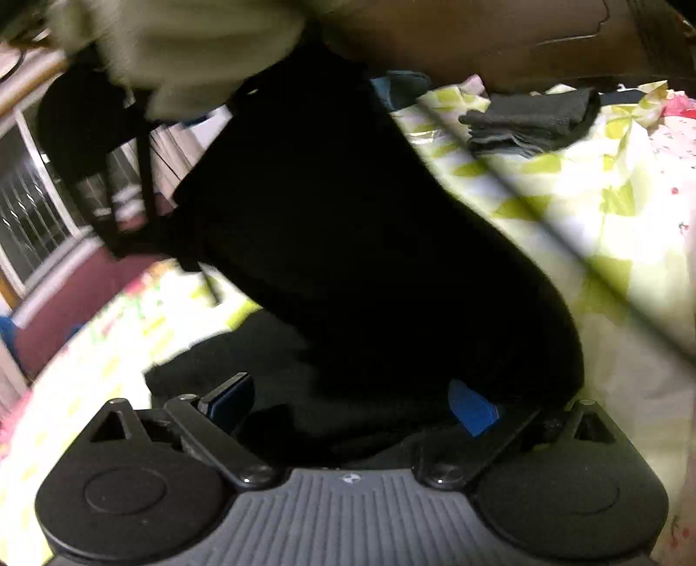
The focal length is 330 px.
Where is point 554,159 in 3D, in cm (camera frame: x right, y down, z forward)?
(25.4, -17.8, 31.8)

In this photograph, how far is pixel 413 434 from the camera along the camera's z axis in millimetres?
138

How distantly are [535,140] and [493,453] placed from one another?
431mm

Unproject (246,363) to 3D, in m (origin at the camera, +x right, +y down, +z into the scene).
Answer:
(-0.064, 0.037, 0.191)

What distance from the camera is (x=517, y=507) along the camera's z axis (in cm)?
4.5

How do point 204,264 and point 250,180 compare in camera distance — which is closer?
point 250,180

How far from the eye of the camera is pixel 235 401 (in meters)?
0.118

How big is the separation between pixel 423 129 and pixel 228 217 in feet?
2.093

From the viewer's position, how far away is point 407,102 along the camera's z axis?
69.2 cm

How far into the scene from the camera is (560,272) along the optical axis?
0.601 ft

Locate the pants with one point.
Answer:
[348,227]

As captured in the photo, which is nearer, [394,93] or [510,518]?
[510,518]

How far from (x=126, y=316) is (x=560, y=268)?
0.838 meters

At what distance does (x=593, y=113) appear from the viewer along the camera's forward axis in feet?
1.109

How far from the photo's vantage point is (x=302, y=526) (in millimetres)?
46

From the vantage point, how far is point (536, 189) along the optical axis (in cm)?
28.9

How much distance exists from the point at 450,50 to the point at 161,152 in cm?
180.3

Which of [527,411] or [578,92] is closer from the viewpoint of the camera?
[527,411]
